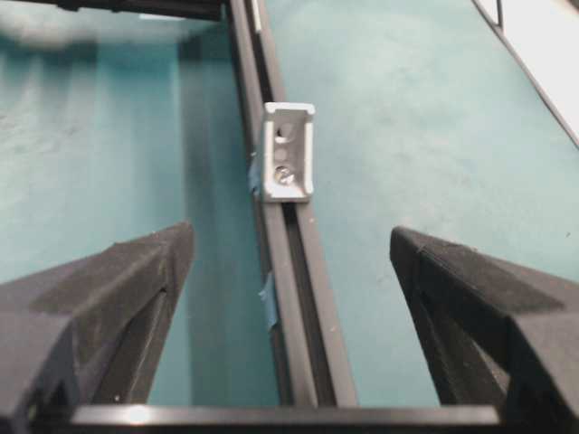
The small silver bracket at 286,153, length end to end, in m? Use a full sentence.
Lengthwise, the small silver bracket at 286,153 comes in at around 0.038 metres.
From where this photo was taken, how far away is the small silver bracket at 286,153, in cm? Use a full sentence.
The estimated depth of the small silver bracket at 286,153 from the camera is 23.1 centimetres.
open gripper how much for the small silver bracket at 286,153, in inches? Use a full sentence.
Width-wise, the small silver bracket at 286,153 comes in at 0.8 inches.
